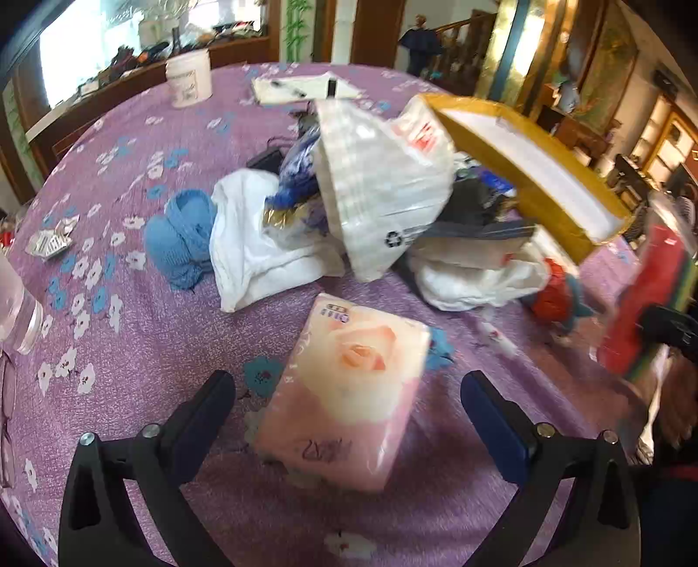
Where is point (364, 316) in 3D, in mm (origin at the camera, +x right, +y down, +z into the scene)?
(7, 10, 119)

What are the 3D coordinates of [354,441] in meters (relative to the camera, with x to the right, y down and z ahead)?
(0.002, 0.057, 0.092)

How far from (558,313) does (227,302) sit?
0.648ft

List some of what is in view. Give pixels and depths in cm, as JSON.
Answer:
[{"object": "purple flowered tablecloth", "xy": [131, 340], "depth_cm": 12.3}, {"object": "pink tissue pack", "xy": [349, 384], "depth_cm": 10.4}]

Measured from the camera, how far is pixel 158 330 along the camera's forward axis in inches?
5.11

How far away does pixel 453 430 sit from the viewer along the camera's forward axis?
116 mm

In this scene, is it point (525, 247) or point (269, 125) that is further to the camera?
point (269, 125)

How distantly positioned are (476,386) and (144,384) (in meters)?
0.166

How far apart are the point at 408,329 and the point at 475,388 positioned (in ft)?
0.132

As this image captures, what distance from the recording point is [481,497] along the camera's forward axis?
3.71 inches

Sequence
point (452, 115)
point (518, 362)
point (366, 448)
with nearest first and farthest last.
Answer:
point (366, 448) → point (518, 362) → point (452, 115)

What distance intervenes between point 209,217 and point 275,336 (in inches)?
2.94

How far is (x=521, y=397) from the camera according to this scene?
12.6 cm

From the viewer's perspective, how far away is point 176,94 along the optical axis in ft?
1.027

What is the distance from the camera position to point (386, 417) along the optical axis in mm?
97

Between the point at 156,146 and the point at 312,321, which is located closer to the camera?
the point at 312,321

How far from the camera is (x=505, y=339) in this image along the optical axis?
143mm

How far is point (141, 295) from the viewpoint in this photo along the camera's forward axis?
14.0cm
